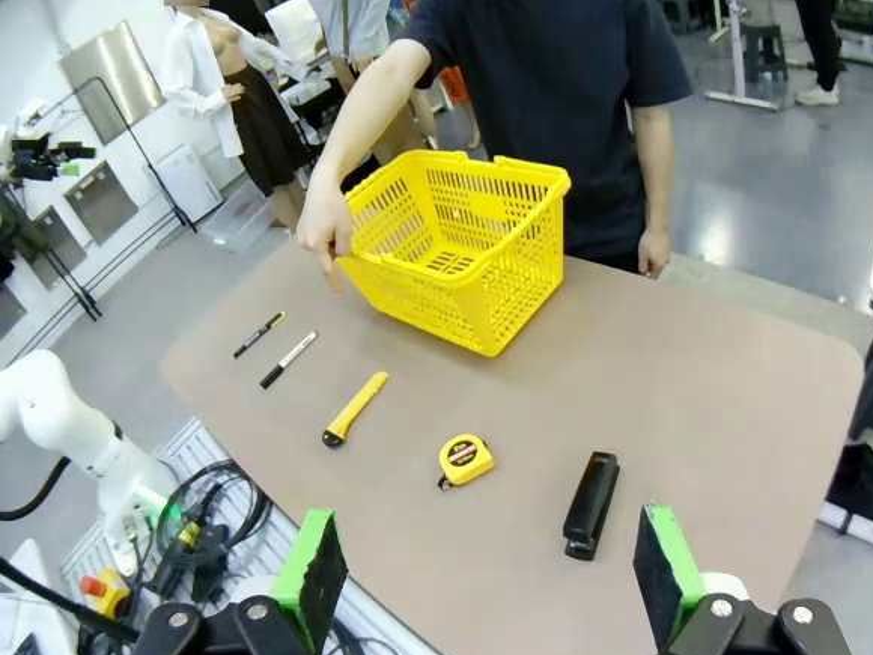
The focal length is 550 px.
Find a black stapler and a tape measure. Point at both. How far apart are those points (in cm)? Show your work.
Black stapler: at (593, 497), depth ≈ 56.1 cm
Tape measure: at (467, 460), depth ≈ 66.5 cm
Offset in the image plane ≈ 13.9 cm
Depth offset = 66.5 - 56.1 = 10.4 cm
Distance = √(offset in the image plane² + depth offset²) = √(13.9² + 10.4²) = 17.4 cm
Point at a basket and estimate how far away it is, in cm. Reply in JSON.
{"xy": [456, 244], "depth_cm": 98.5}
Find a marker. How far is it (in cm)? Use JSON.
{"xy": [268, 380], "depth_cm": 89.3}
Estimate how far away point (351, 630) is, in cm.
71.0
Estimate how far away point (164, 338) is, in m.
2.741
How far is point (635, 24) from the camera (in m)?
0.712
